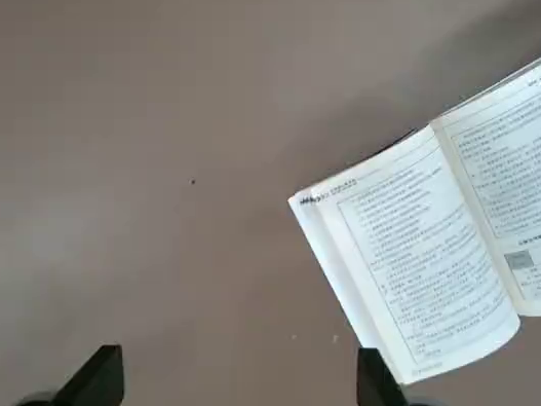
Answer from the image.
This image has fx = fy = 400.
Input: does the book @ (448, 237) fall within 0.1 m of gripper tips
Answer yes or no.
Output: no
